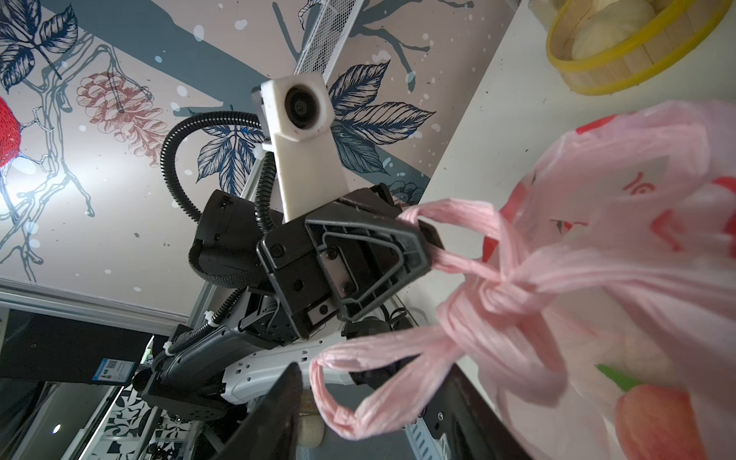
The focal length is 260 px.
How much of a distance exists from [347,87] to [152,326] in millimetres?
668

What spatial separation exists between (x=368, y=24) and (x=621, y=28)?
439 mm

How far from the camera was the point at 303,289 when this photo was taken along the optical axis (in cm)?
15.6

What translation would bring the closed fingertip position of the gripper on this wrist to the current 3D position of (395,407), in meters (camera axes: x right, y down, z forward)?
(0.009, 0.012, 0.002)

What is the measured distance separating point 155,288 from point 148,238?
0.111m

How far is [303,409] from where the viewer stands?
0.645 meters

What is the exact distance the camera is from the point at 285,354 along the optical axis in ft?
1.164

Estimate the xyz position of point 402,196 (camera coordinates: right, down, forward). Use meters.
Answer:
(0.091, -0.079, 0.711)

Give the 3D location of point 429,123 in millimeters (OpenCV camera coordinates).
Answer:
(157, -251, 672)

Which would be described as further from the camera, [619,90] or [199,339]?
[619,90]

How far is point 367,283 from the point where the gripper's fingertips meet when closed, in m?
0.060

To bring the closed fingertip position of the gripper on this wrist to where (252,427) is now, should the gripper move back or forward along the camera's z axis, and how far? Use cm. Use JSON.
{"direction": "back", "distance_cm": 3.0}

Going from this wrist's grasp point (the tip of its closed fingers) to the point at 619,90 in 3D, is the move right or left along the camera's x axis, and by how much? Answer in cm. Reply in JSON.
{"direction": "right", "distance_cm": 33.1}

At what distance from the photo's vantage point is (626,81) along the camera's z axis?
0.329 m

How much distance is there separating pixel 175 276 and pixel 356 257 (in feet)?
2.038

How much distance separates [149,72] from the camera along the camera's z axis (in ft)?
1.548

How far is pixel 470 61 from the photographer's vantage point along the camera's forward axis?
0.657 m

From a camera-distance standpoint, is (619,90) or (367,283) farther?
(619,90)

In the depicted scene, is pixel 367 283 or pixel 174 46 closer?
pixel 367 283

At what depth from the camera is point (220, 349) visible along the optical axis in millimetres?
293

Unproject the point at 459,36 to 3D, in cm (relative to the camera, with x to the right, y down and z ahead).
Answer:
(22.0, -43.4, 62.9)

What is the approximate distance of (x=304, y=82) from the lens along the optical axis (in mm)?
144

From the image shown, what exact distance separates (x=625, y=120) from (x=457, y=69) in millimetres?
676

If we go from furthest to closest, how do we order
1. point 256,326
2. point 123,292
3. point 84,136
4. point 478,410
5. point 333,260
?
1. point 123,292
2. point 84,136
3. point 256,326
4. point 333,260
5. point 478,410

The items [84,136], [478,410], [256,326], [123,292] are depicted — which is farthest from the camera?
[123,292]

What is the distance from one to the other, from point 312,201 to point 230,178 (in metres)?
0.483

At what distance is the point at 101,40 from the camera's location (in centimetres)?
43.9
